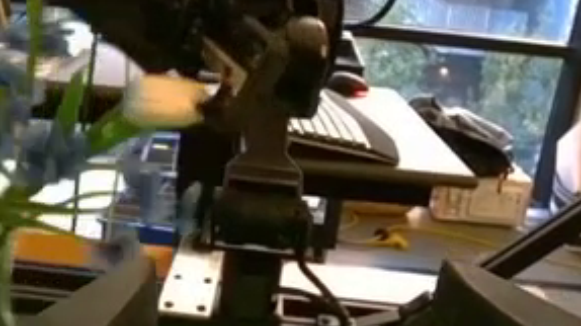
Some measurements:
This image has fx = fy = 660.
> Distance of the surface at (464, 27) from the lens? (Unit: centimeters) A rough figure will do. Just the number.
346
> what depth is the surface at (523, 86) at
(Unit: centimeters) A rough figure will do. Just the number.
357
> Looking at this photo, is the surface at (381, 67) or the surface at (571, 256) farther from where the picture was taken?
surface at (381, 67)
